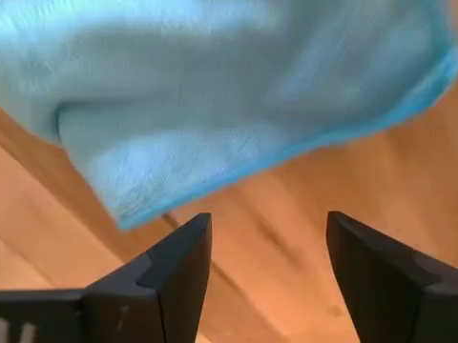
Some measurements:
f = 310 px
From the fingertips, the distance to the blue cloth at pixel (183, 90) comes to 63 mm.
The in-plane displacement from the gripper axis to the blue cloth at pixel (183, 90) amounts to 34 mm to the left and 43 mm up.
